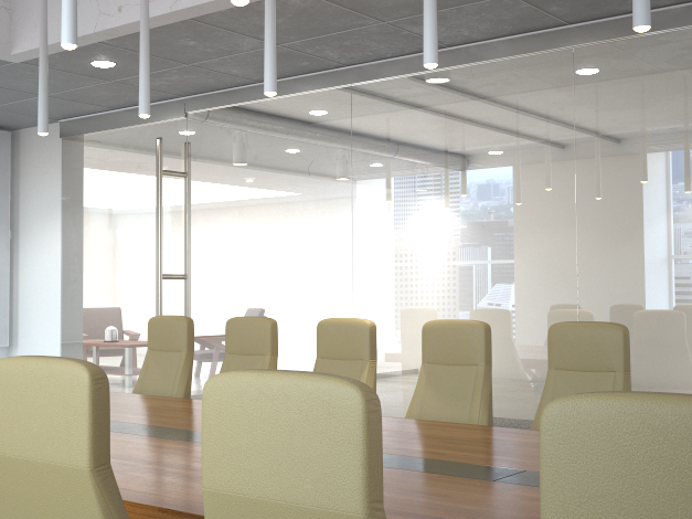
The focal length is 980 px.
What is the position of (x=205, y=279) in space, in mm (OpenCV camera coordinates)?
(-1352, 196, 9378)

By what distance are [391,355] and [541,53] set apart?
2664 millimetres

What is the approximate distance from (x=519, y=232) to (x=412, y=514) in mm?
4684

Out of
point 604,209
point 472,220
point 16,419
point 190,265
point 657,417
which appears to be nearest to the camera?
point 657,417

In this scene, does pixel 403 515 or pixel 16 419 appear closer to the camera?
pixel 16 419

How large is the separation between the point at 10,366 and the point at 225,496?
809mm

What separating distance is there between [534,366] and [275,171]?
3.01m

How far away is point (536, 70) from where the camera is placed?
7380mm

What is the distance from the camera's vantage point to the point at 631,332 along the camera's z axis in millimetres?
6915

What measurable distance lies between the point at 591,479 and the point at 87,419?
1256 mm

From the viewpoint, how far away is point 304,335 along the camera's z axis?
340 inches

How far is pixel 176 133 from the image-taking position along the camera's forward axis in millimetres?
9670

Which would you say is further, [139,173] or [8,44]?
[139,173]

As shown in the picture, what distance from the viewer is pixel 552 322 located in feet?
23.8

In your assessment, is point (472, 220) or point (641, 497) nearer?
point (641, 497)

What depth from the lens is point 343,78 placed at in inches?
331

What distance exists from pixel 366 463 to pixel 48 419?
0.96 metres

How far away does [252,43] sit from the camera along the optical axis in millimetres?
7559

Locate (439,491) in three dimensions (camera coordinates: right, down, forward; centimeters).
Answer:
(31, 78, 332)

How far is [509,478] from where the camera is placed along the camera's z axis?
11.7ft

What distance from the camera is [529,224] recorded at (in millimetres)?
7390

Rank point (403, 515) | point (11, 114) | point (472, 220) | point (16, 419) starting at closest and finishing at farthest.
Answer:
point (16, 419)
point (403, 515)
point (472, 220)
point (11, 114)

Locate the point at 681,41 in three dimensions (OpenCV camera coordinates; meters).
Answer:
(2.28, -1.48, 6.76)
